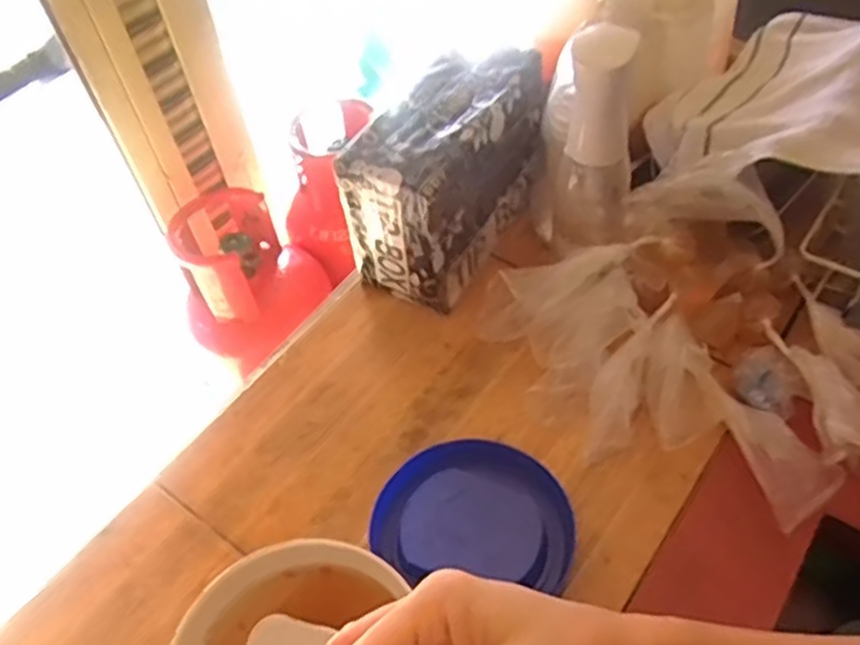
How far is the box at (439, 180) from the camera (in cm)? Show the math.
Endpoints: (536, 50), (368, 283)
True size ≈ 30.1 cm
Apparent size = √((536 - 368)² + (283 - 50)²) = 287 px
Focal length ≈ 750 px
Distance from the camera = focal length · true size / apparent size = 750 · 30.1 / 287 = 78.7 cm
